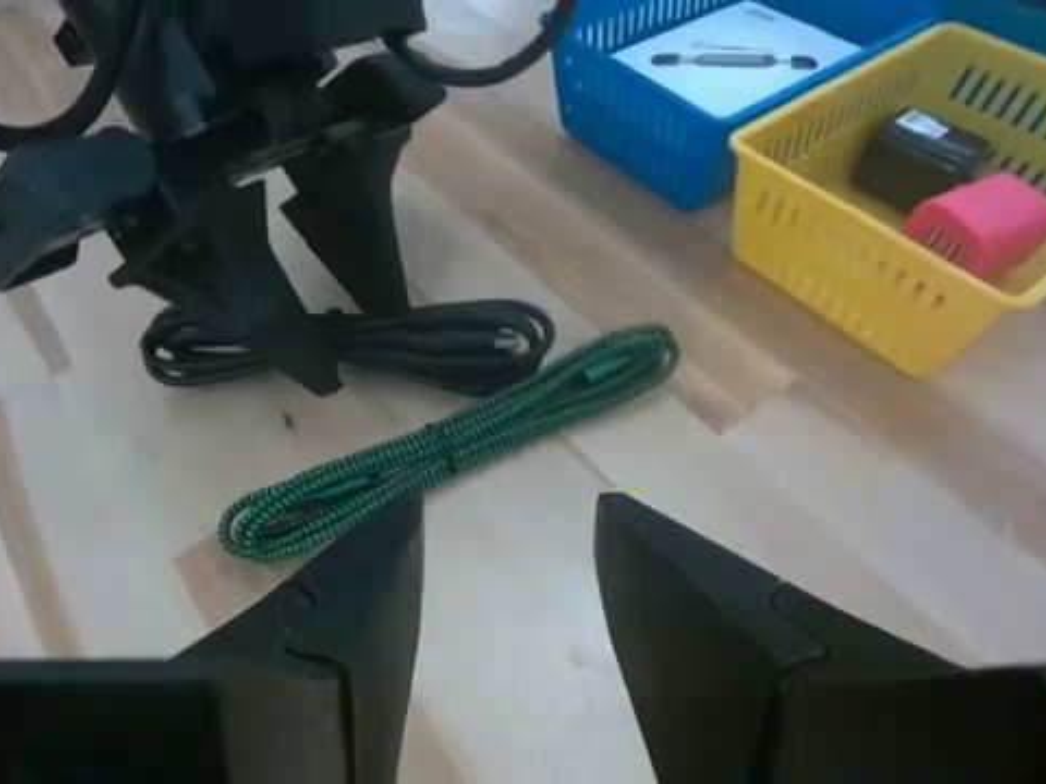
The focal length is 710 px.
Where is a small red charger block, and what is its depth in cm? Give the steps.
Pixel: (992, 218)
Endpoints: (941, 193), (1036, 250)
Span in pixels = sqrt((1036 - 941)^2 + (250 - 193)^2) = 111 px
Physical span: about 4.3 cm
Distance from the camera = focal length * physical span / span in pixels = 710 * 4.3 / 111 = 27.5 cm
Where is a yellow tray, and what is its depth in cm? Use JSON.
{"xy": [822, 240], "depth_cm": 25.8}
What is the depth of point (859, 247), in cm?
24.6
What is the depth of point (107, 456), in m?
0.26
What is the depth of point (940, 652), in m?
0.21
